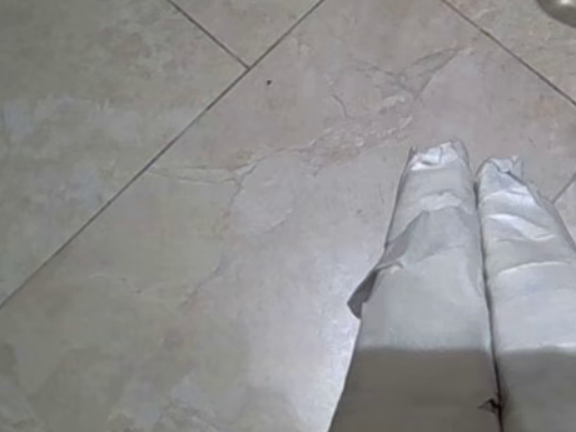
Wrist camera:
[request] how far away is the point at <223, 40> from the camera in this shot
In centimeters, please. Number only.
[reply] 89.6
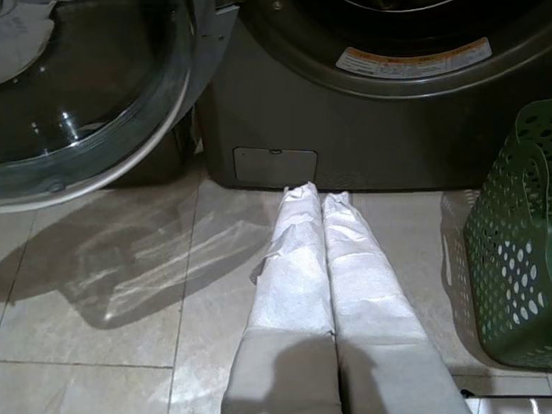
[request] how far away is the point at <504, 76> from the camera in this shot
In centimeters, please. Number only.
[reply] 75.3
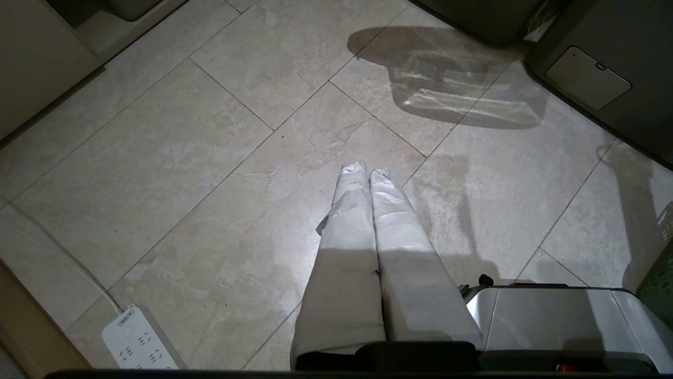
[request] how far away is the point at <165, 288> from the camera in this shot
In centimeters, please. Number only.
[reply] 74.9
